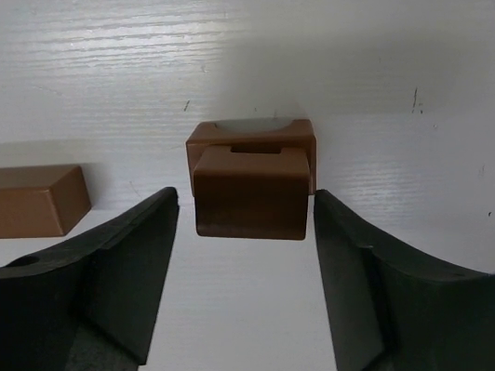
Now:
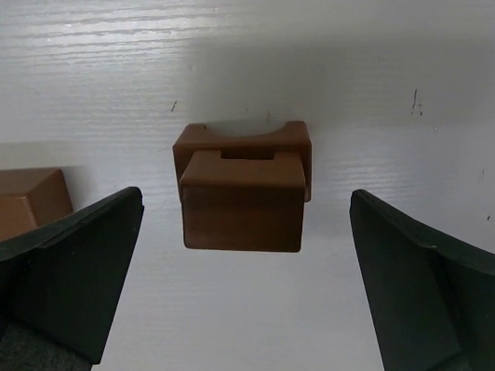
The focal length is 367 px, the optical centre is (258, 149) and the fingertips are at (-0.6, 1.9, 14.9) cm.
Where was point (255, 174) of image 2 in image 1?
[263, 165]
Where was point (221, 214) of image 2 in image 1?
[233, 201]
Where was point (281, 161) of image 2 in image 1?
[287, 155]
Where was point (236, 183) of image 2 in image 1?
[246, 173]
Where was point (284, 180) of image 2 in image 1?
[289, 171]
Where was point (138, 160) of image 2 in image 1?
[152, 157]
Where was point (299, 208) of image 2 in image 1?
[303, 198]
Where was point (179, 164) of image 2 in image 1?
[191, 158]
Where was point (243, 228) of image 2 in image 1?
[253, 214]
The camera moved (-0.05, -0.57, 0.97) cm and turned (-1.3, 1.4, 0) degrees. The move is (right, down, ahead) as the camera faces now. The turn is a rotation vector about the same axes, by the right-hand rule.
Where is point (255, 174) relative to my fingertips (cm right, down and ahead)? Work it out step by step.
In image 1: (263, 165)
Lens distortion: small
With the camera's turn undone = (263, 165) rotated by (1.3, -1.4, 0) degrees = (254, 157)
Disparity in y = 157 - 174 = -17 px
Pixels from centre = 157 - 149 = 8 px
Depth = (focal length × move down - pixels from centre × move ahead) / disparity = (367 × (-0.57) - 8 × 0.97) / (-17) = (-209.19 - 7.76) / (-17) = -216.95 / (-17) = 12.8 cm
Right of the camera = (x - centre x) × depth / focal length = (255 - 258) × 12.8 / 367 = -0.1 cm
Down from the camera = (y - centre y) × depth / focal length = (174 - 149) × 12.8 / 367 = 0.9 cm
From the fingertips = (right, down, depth) - fingertips = (-0.1, 0.9, 12.8) - (-0.6, 1.9, 14.9) = (0.5, -1.0, -2.1) cm
Between the fingers? no
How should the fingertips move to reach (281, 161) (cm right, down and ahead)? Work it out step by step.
In image 1: (287, 155)
Lens distortion: small
With the camera's turn undone = (287, 155) rotated by (1.3, -1.4, 0) degrees = (278, 147)
Disparity in y = 147 - 161 = -14 px
Pixels from centre = 147 - 149 = -2 px
Depth = (focal length × move down - pixels from centre × move ahead) / disparity = (367 × (-0.57) - (-2) × 0.97) / (-14) = (-209.19 - (-1.94)) / (-14) = -207.25 / (-14) = 14.8 cm
Right of the camera = (x - centre x) × depth / focal length = (281 - 258) × 14.8 / 367 = 0.9 cm
Down from the camera = (y - centre y) × depth / focal length = (161 - 149) × 14.8 / 367 = 0.5 cm
From the fingertips = (right, down, depth) - fingertips = (0.9, 0.5, 14.8) - (-0.6, 1.9, 14.9) = (1.5, -1.4, -0.1) cm
Between the fingers? maybe
